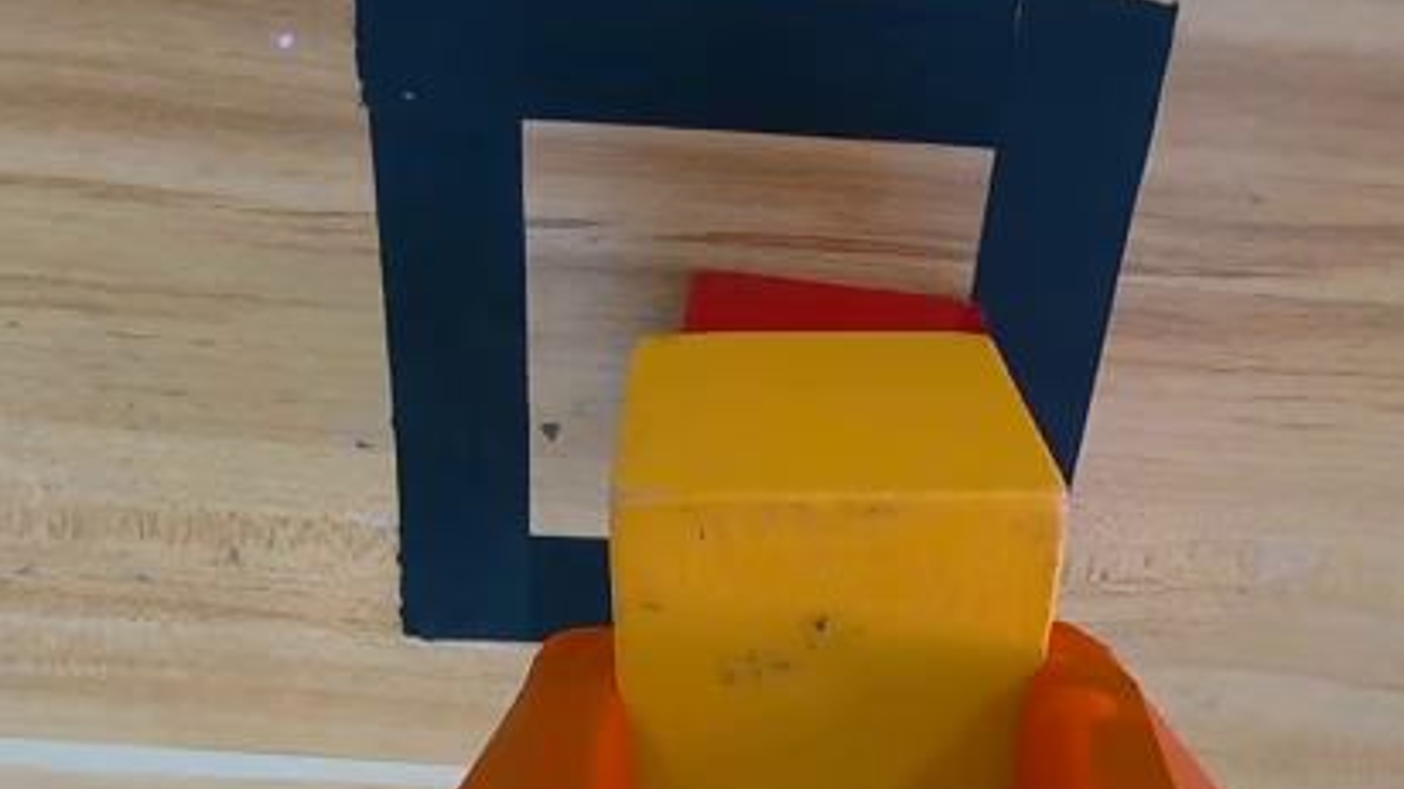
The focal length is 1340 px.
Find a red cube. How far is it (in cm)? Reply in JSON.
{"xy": [831, 305], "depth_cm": 18.5}
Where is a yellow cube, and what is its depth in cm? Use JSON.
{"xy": [831, 585], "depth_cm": 12.2}
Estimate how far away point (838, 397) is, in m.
0.134
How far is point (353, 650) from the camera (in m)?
0.217
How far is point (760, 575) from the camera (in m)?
0.121
